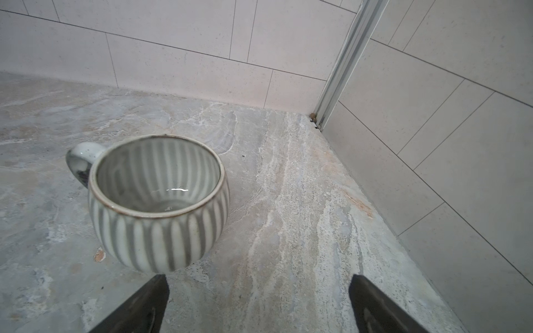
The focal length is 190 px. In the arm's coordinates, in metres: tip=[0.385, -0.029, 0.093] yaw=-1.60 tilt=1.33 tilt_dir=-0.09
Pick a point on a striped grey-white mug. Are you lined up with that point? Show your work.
Striped grey-white mug: pixel (156, 181)
Where the gripper would land if it went straight down: (233, 330)
Offset right in the picture ≈ -0.088 m
Offset up in the picture ≈ 0.098 m
Picture right, in the arm's axes = (cos(yaw), sin(yaw)) = (cos(-1.60), sin(-1.60)) = (-0.029, -1.000)
Picture up, in the arm's axes = (-sin(yaw), cos(yaw)) = (1.000, -0.029)
Move = offset right · picture right + offset up · picture up = -0.088 · (-0.029, -1.000) + 0.098 · (1.000, -0.029) = (0.101, 0.085) m
Goal = tip + move = (0.385, -0.029) + (0.101, 0.085) = (0.486, 0.056) m
Length of the move = √(0.101² + 0.085²) = 0.132 m
Lined up (within 0.02 m)? 0.132 ≥ 0.02, so no
